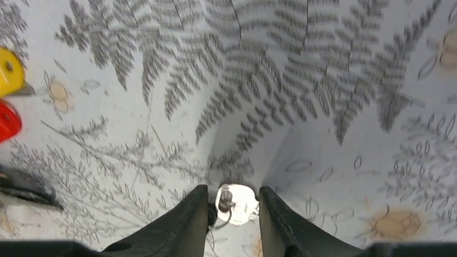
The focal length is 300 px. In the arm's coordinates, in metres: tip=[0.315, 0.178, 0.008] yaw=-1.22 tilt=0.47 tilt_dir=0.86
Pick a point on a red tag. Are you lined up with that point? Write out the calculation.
Red tag: at (5, 121)
Spot straight below the gripper: (235, 187)
Error right in the picture ≈ -0.133 m
Error up in the picture ≈ 0.027 m
Picture right, in the arm's axes = (cos(yaw), sin(yaw)) = (cos(-1.22), sin(-1.22)) = (0.344, -0.939)
Picture up, in the arm's axes = (-sin(yaw), cos(yaw)) = (0.939, 0.344)
Move = error right × picture right + error up × picture up = -0.133 × (0.344, -0.939) + 0.027 × (0.939, 0.344) = (-0.020, 0.134) m
New position = tip + move = (0.315, 0.178) + (-0.020, 0.134) = (0.295, 0.312) m
Distance to move = √((-0.020)² + 0.134²) = 0.135 m
Lined up (within 0.02 m)? 0.135 ≥ 0.02, so no
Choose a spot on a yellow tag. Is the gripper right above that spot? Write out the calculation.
Yellow tag: at (7, 72)
Spot straight below the gripper: (235, 187)
Error right in the picture ≈ -0.119 m
Error up in the picture ≈ 0.055 m
Picture right, in the arm's axes = (cos(yaw), sin(yaw)) = (cos(-1.22), sin(-1.22)) = (0.344, -0.939)
Picture up, in the arm's axes = (-sin(yaw), cos(yaw)) = (0.939, 0.344)
Move = error right × picture right + error up × picture up = -0.119 × (0.344, -0.939) + 0.055 × (0.939, 0.344) = (0.011, 0.131) m
New position = tip + move = (0.315, 0.178) + (0.011, 0.131) = (0.326, 0.309) m
Distance to move = √(0.011² + 0.131²) = 0.131 m
Lined up (within 0.02 m)? 0.131 ≥ 0.02, so no
